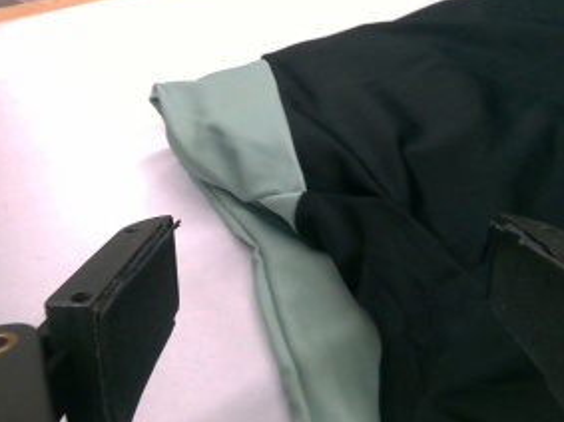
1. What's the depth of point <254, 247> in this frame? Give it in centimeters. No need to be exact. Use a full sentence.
The distance from the camera to point <254, 247> comes out to 18cm.
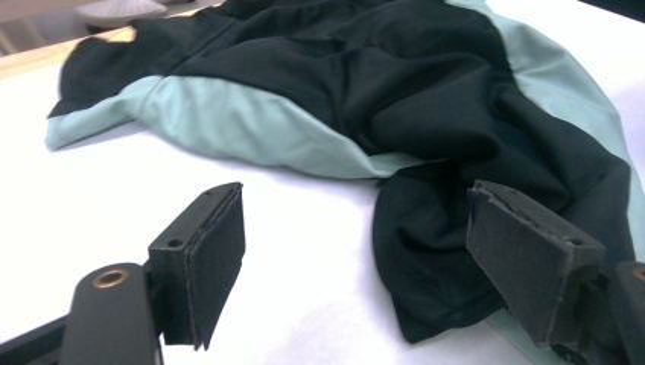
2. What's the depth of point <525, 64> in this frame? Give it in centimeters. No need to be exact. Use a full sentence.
The distance from the camera to point <525, 64> comes out to 22cm.
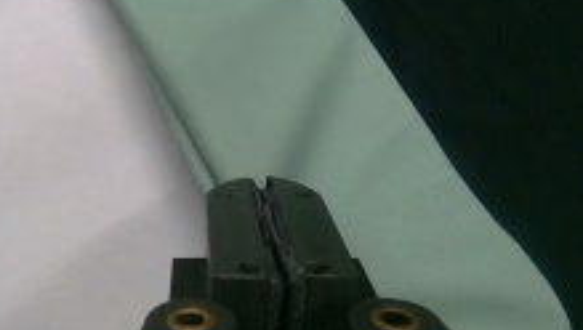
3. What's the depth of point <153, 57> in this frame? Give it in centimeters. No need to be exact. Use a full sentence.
The distance from the camera to point <153, 57> comes out to 15cm.
